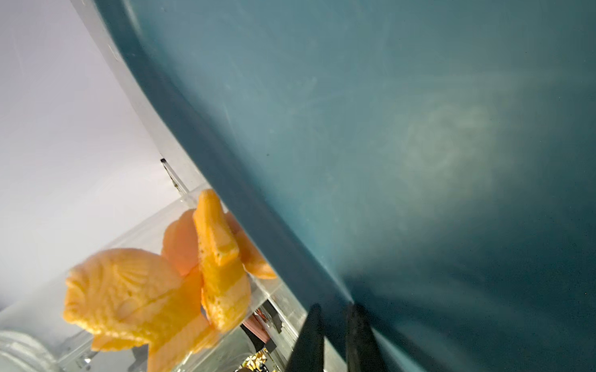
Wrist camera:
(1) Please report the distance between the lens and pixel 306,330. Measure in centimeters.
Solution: 8.5 centimetres.
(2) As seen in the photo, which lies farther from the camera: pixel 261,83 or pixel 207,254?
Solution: Pixel 207,254.
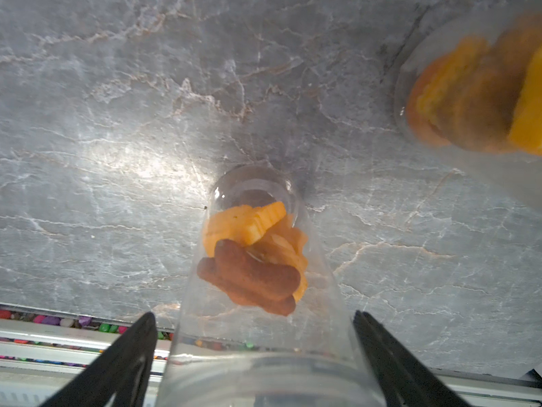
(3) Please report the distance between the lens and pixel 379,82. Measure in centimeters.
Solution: 12.7 centimetres.
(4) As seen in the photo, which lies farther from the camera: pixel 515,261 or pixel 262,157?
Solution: Pixel 515,261.
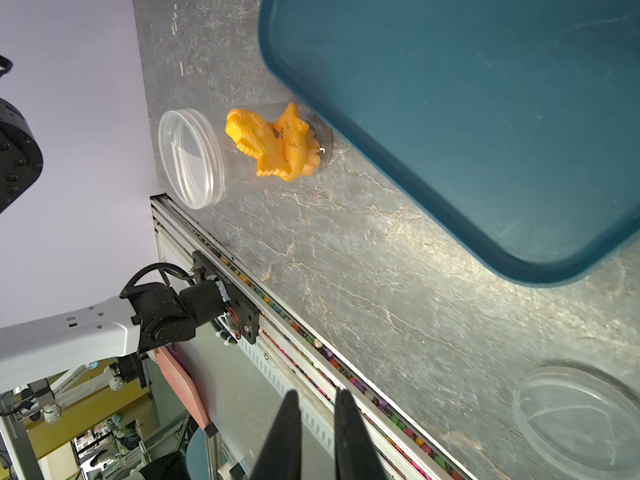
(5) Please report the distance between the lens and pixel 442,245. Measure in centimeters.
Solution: 22.7 centimetres.
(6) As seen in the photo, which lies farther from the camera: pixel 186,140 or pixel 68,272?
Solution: Pixel 68,272.
